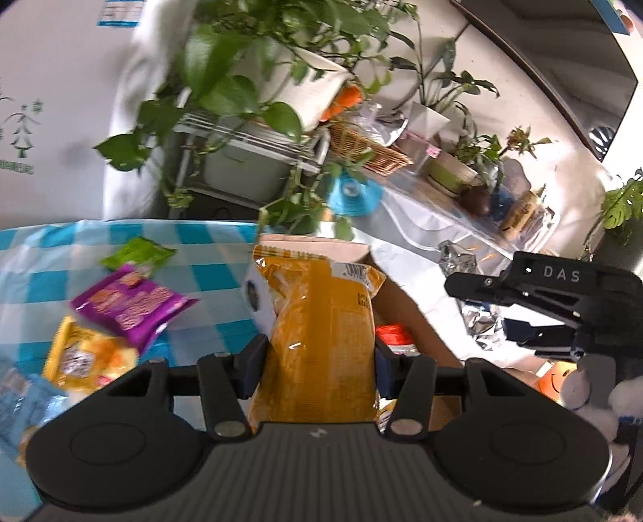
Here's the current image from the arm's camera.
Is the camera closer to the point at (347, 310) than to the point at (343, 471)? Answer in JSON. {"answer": false}
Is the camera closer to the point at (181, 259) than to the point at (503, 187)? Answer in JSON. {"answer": true}
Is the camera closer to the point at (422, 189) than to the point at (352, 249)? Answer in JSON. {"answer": false}
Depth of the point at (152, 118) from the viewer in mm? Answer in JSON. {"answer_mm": 346}
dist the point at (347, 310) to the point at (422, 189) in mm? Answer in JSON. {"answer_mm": 644}
